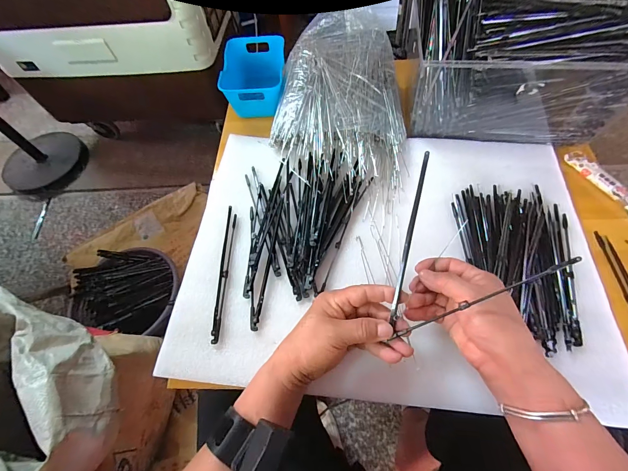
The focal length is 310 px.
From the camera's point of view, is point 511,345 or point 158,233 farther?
point 158,233

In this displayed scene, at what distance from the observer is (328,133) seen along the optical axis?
457mm

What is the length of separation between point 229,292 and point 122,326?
1.955 ft

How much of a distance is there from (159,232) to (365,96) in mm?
835

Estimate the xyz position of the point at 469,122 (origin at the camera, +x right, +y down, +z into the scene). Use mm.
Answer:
(231, -169, 457)

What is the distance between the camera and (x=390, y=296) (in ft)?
1.003

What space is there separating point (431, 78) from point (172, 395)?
868 mm

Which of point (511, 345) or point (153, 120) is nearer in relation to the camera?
point (511, 345)

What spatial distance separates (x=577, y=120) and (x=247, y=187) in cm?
50.0

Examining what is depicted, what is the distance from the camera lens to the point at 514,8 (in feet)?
1.347

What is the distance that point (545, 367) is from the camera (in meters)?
0.247

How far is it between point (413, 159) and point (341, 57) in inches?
8.87

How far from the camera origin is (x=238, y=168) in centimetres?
48.2

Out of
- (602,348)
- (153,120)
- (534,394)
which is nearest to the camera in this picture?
(534,394)

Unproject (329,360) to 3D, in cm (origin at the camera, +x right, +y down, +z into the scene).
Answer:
(1.5, 12.0, 29.5)

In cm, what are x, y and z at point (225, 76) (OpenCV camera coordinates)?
(-15.3, -27.3, 52.6)

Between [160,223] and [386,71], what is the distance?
85.7 cm

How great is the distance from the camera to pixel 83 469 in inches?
16.18

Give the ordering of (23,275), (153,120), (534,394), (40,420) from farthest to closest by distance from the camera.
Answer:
(153,120) > (23,275) > (40,420) > (534,394)

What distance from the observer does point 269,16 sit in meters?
1.213

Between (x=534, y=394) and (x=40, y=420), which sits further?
(x=40, y=420)

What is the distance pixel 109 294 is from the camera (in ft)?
2.650

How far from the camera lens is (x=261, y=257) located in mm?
406
